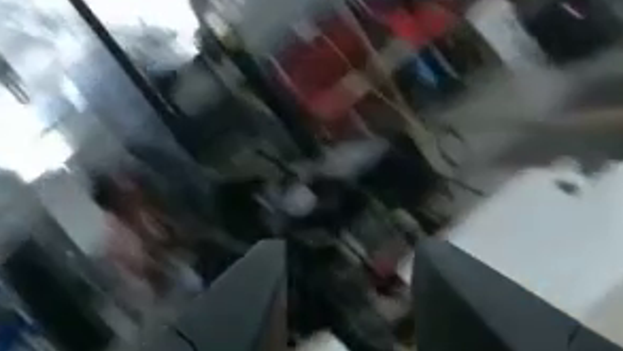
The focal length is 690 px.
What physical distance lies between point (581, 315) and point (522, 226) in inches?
6.63

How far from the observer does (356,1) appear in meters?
3.402

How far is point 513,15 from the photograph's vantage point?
3436mm

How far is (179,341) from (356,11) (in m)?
3.428

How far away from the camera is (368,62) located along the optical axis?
10.921ft

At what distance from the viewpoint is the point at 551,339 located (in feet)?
0.242

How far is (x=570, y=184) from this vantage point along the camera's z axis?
0.694 metres

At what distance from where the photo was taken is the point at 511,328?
0.249 feet

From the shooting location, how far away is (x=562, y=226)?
649 millimetres

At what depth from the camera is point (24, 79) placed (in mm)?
3203

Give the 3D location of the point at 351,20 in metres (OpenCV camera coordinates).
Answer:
(0.194, -0.762, 3.376)

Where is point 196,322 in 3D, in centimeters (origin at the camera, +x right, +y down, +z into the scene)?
(-1.3, 1.6, 7.5)

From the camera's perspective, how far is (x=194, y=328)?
0.243 feet

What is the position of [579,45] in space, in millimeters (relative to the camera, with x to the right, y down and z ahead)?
(1327, -648, 3474)

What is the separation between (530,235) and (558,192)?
56 millimetres
